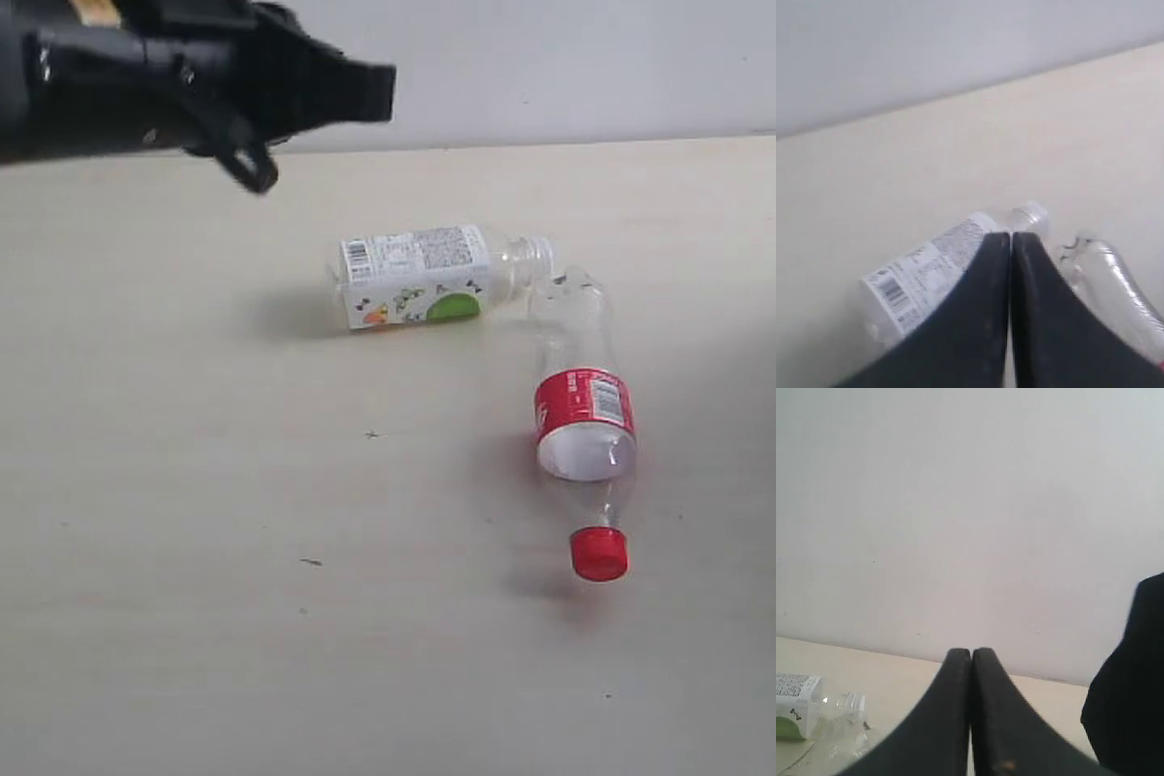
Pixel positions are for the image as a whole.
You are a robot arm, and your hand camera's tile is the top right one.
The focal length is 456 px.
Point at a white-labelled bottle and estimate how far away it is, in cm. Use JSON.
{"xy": [925, 272], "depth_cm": 33.5}
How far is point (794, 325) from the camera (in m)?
0.35
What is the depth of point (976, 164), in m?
0.51
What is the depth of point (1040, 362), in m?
0.06
